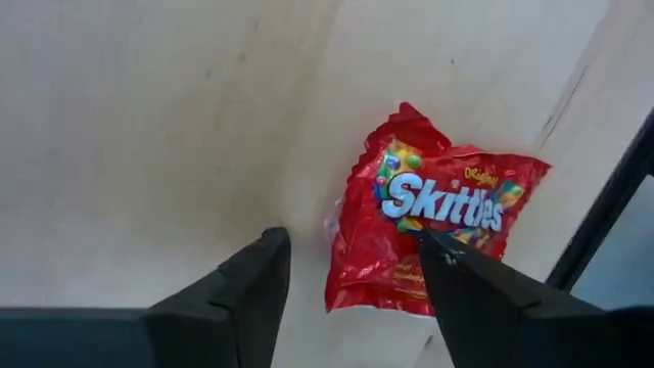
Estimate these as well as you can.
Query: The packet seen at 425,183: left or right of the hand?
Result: right
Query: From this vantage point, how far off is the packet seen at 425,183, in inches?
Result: 3.8 inches
